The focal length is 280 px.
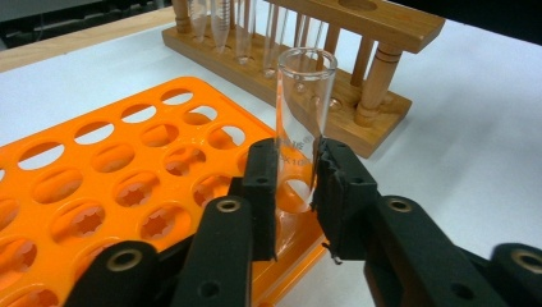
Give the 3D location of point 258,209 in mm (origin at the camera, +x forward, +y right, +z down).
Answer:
(75, -3, 15)

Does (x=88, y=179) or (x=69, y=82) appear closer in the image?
(x=88, y=179)

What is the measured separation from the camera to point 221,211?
0.067 metres

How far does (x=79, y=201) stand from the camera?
10.4 centimetres

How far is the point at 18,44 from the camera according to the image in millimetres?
1446

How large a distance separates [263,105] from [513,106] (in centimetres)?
21.6

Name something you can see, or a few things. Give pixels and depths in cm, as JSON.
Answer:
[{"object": "wooden rack", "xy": [332, 39], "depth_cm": 21.3}, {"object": "orange rack", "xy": [109, 192], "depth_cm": 10.7}]

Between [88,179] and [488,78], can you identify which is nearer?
[88,179]

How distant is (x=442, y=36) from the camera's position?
0.330 metres

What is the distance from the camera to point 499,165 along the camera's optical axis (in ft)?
0.624

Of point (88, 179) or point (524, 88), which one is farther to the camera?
point (524, 88)

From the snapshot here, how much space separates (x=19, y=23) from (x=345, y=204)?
210.5cm

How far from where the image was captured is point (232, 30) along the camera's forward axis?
285 mm

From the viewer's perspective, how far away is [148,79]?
9.66 inches

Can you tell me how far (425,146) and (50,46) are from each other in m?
0.406

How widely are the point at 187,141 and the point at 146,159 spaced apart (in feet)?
0.063

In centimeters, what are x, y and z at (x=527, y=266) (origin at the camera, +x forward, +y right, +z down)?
(5.4, 5.0, 2.2)

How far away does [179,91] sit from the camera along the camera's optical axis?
157 millimetres
